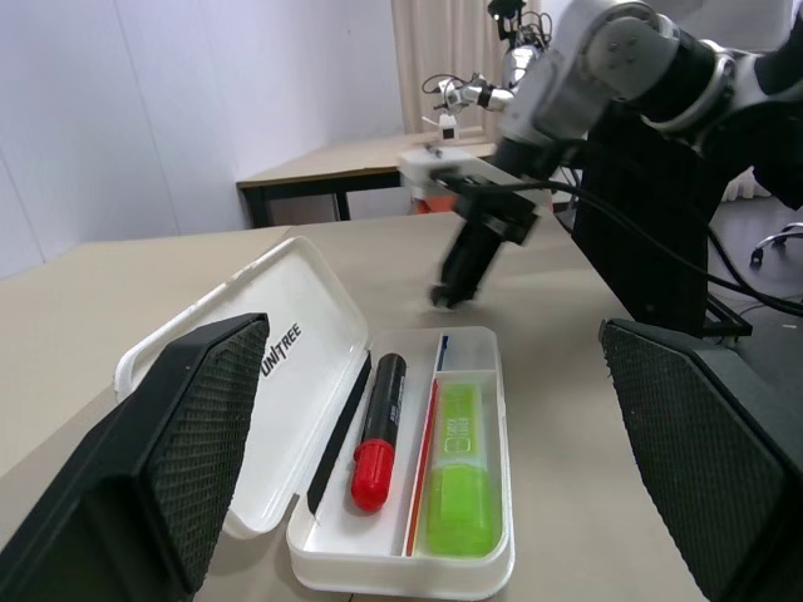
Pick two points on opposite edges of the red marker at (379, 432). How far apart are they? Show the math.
True size ≈ 1.8 cm
Edges: (362, 430), (397, 435)
Apparent size = √((397 - 362)² + (435 - 430)²) = 35 px
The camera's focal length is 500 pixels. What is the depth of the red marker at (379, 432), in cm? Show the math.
Distance = focal length × true size / apparent size = 500 × 1.8 / 35 = 25.7 cm
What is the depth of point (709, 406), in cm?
6.8
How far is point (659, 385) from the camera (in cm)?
8.0
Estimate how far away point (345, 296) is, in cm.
34.9
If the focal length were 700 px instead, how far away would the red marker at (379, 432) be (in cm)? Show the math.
Distance = focal length × true size / apparent size = 700 × 1.8 / 35 = 36.0 cm
